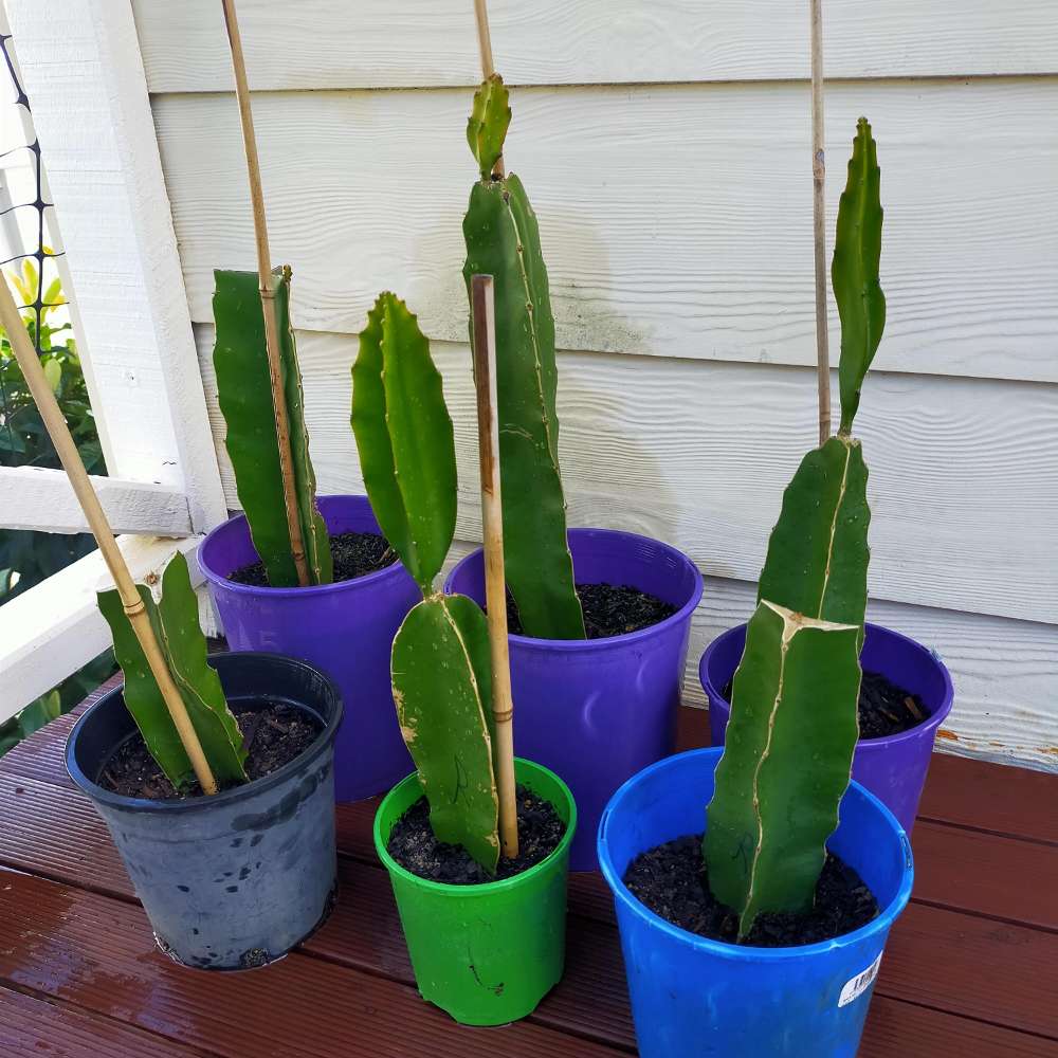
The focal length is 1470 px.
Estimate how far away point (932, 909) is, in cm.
110.0
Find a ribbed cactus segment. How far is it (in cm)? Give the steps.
Position in the image: (524, 406)
Opposite edges: (498, 181), (552, 638)
Size in the image = √((552 - 498)² + (638 - 181)²) = 460 px
Actual size ≈ 32.6 cm
Depth = focal length × actual size / size in the image = 1470 × 32.6 / 460 = 104.2 cm
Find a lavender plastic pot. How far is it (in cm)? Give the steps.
Position in the image: (600, 675)
Opposite edges: (571, 869), (622, 532)
Size in the image = √((622 - 571)² + (869 - 532)²) = 341 px
Actual size ≈ 25.7 cm
Depth = focal length × actual size / size in the image = 1470 × 25.7 / 341 = 110.8 cm
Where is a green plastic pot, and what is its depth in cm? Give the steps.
Position in the image: (485, 920)
Opposite edges: (485, 1024), (516, 758)
Size in the image = √((516 - 485)² + (1024 - 758)²) = 268 px
Actual size ≈ 18.3 cm
Depth = focal length × actual size / size in the image = 1470 × 18.3 / 268 = 100.4 cm
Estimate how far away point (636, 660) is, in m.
1.080
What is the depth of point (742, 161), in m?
1.120
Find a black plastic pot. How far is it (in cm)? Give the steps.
Position in the image: (227, 836)
Opposite edges: (224, 966), (231, 655)
Size in the image = √((231 - 224)² + (966 - 655)²) = 311 px
Actual size ≈ 22.3 cm
Depth = focal length × actual size / size in the image = 1470 × 22.3 / 311 = 105.4 cm
